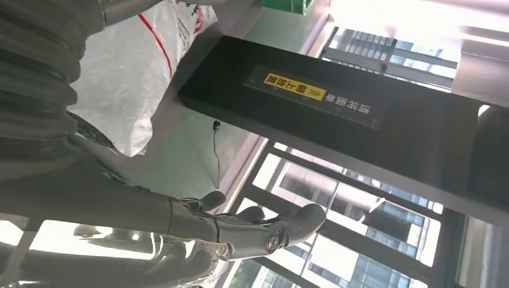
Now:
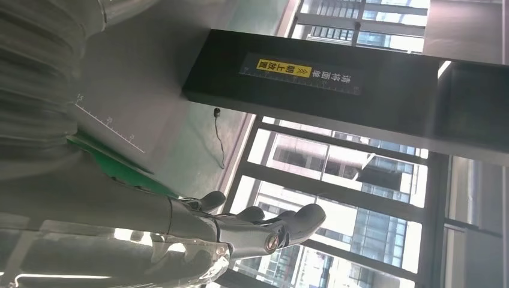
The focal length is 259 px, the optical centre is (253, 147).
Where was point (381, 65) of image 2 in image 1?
[407, 99]
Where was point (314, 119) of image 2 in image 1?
[319, 148]
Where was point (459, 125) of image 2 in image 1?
[499, 185]
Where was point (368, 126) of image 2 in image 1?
[379, 166]
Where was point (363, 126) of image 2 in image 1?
[373, 166]
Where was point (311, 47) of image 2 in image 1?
[330, 68]
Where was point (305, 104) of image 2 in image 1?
[312, 129]
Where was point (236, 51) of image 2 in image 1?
[246, 61]
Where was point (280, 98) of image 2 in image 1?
[283, 119]
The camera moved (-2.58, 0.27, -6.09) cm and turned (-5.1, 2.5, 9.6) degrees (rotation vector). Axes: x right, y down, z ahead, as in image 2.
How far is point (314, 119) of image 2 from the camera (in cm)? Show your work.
Same point in image 1: (319, 148)
Lens distortion: small
Corrected for the turn = (319, 148) rotated by (5.1, -2.5, -9.6) degrees = (305, 115)
Shift in x = 305 - 314 = -9 px, too small to triangulate
Depth: about 40.3 cm
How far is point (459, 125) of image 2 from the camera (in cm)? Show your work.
Same point in image 1: (499, 185)
Lens distortion: small
Corrected for the turn = (499, 185) rotated by (5.1, -2.5, -9.6) degrees = (479, 122)
Shift in x = 479 - 459 = 20 px
Pixels from centre = 479 - 253 = 226 px
Depth = (focal length * move right - pixels from centre * move ahead) / shift = (259 * (-2.58) - 226 * (-6.09)) / 20 = (-668.22 - (-1376.34)) / 20 = 708.12 / 20 = 35.4 cm
